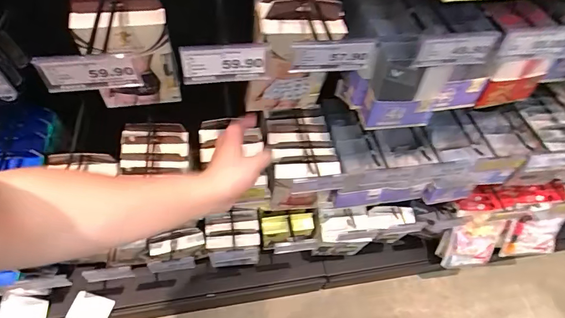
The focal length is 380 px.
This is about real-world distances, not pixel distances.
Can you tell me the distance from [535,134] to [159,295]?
103.8 centimetres

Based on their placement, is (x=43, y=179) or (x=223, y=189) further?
(x=223, y=189)

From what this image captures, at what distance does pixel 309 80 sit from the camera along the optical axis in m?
0.66

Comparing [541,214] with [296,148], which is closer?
[296,148]

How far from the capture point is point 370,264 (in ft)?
3.90

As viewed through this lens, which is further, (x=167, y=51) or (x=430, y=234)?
(x=430, y=234)

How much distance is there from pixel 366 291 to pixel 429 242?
0.837 feet

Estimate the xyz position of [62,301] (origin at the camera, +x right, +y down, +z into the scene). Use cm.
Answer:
(-59.6, 38.6, 103.6)

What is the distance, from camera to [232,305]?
1189 millimetres

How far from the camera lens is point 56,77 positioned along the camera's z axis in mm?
410

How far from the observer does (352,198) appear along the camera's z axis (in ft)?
2.80

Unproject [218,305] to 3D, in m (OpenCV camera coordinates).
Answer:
(-0.196, 0.448, 1.170)

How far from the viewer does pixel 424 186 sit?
2.828 feet

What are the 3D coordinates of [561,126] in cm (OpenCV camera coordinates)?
(62.9, -7.4, 86.1)

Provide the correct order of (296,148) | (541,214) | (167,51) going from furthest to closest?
(541,214) > (296,148) > (167,51)

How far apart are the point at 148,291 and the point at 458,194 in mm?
867

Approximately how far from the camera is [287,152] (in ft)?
2.54

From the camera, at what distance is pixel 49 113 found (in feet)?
2.60

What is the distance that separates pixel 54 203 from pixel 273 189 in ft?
1.50

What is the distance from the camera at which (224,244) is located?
941 millimetres

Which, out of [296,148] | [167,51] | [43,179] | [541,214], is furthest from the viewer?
[541,214]

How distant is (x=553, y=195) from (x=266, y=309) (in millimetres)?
876

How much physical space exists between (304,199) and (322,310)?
524 mm
